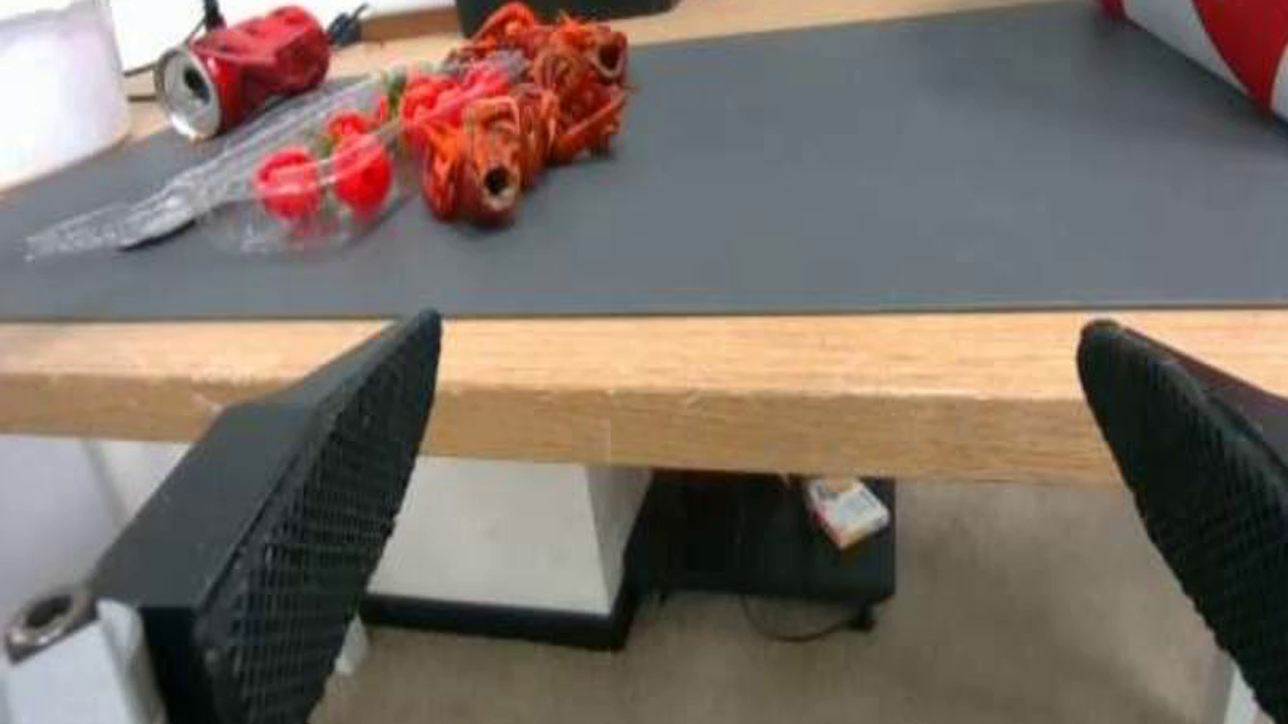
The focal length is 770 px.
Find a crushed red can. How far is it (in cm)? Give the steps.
Location: (240, 64)
Edges: (162, 107), (323, 27)
Span in pixels = sqrt((323 - 162)^2 + (107 - 27)^2) = 180 px
Real span ≈ 13.7 cm
Distance = focal length * real span / span in pixels = 770 * 13.7 / 180 = 58.6 cm
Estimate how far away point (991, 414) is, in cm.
19.0
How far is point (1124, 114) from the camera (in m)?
0.33
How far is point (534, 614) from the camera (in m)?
1.26
